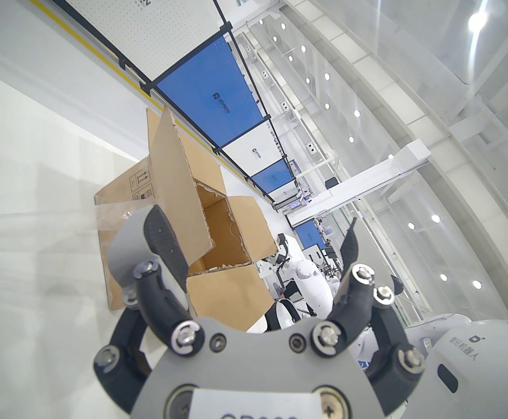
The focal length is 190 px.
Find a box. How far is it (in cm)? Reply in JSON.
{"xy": [223, 233], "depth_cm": 54.9}
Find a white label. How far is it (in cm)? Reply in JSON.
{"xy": [208, 403], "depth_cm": 4.5}
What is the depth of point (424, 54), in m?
3.711
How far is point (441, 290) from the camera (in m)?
5.658
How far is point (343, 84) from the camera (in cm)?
582.9
